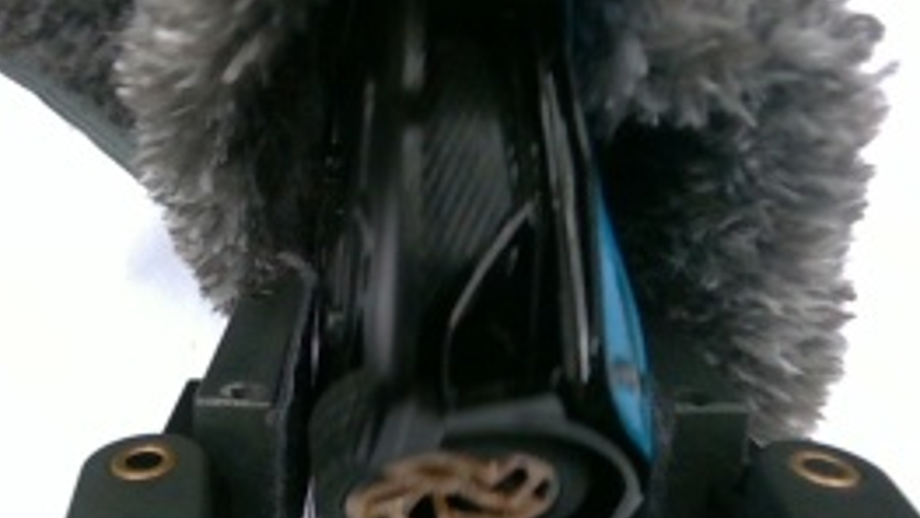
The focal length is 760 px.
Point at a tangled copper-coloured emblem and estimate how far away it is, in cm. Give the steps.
Position in the image: (446, 495)
Edge pixels: (348, 497), (554, 497)
Span in the image = 554 - 348 = 206 px
Actual span ≈ 2.0 cm
Depth = focal length * actual span / span in the image = 760 * 2.0 / 206 = 7.4 cm
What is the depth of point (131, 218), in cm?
21.7
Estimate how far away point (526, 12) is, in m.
0.069
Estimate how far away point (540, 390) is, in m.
0.068
